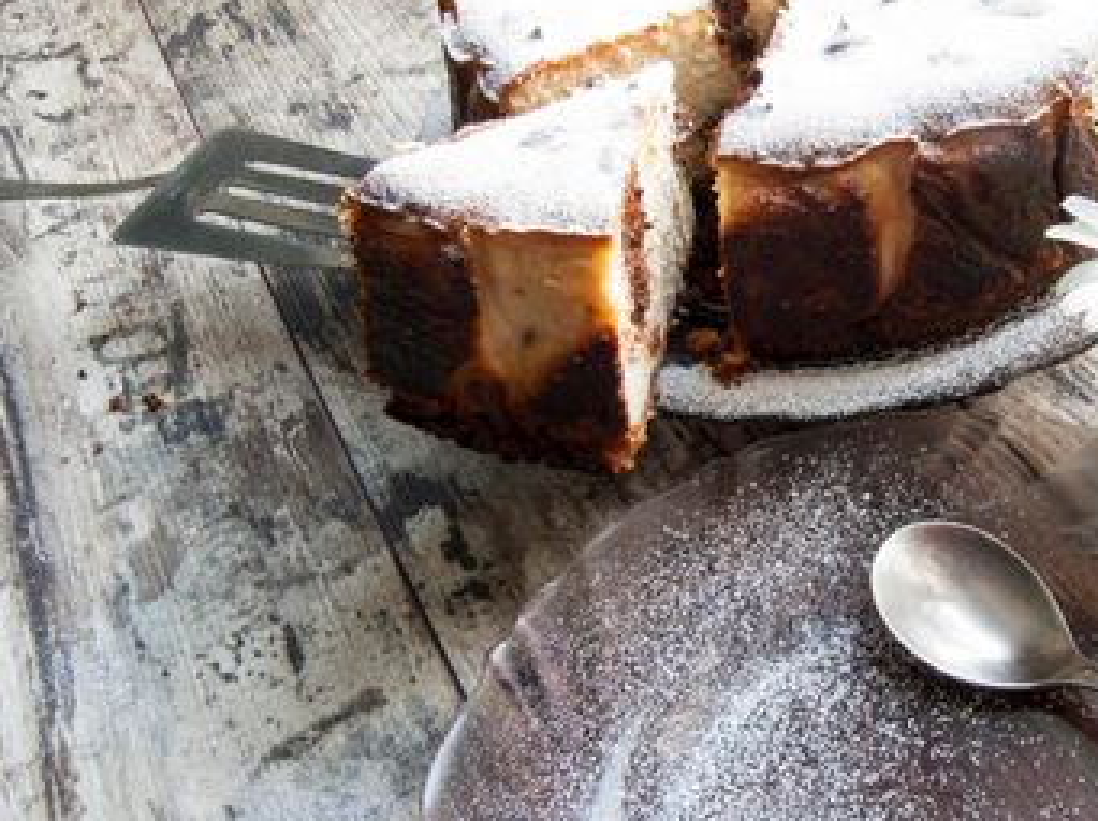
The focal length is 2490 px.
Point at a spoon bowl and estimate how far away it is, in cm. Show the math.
Pixel: (970, 606)
Endpoints: (880, 548), (1073, 674)
Size in pixels = √((1073 − 880)² + (674 − 548)²) = 230 px
Actual size ≈ 4.0 cm
Depth = focal length × actual size ÷ size in pixels = 2490 × 4.0 ÷ 230 = 43.3 cm
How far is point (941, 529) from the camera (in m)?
0.447
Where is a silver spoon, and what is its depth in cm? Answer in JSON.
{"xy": [1038, 651], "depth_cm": 43.2}
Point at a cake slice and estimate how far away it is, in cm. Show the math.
Pixel: (529, 275)
Endpoints: (455, 439), (655, 66)
Size in pixels = √((655 − 455)² + (439 − 66)²) = 423 px
Actual size ≈ 8.2 cm
Depth = focal length × actual size ÷ size in pixels = 2490 × 8.2 ÷ 423 = 48.3 cm
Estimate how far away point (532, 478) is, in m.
0.497
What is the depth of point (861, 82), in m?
0.501
